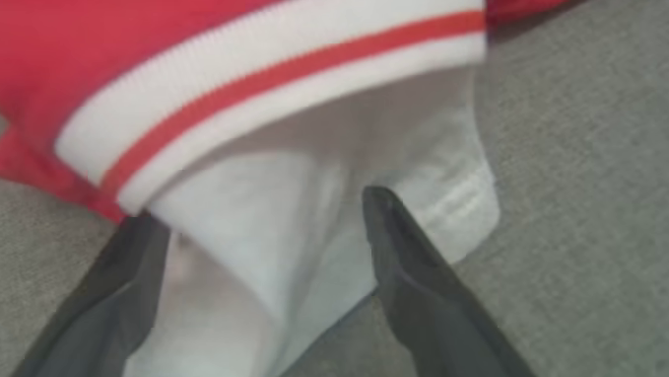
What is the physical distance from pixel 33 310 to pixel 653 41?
0.205m

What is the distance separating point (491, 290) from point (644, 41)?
0.103m

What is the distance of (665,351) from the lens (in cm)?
12.1

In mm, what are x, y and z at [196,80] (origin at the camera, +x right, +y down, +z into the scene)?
(-20, -16, 68)

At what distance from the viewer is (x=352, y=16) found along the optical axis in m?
0.072

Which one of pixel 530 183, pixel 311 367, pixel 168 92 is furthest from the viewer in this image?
pixel 530 183

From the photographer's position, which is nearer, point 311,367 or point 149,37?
point 149,37

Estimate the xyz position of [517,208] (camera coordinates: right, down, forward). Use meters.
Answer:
(0.049, 0.005, 0.136)

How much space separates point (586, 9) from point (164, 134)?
161 mm

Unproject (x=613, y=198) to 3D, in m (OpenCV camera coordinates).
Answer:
(0.075, 0.003, 0.139)

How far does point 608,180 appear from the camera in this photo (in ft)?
0.463

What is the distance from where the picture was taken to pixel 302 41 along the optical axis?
0.070 metres

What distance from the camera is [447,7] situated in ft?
0.250

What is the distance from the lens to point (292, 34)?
0.070 meters

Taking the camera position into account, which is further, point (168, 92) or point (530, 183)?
point (530, 183)

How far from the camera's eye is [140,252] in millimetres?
82

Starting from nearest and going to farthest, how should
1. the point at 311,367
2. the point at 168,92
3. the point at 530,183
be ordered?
1. the point at 168,92
2. the point at 311,367
3. the point at 530,183

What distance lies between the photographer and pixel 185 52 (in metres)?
0.068

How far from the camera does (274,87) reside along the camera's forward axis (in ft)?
0.228

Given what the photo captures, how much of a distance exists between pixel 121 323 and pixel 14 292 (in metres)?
0.071
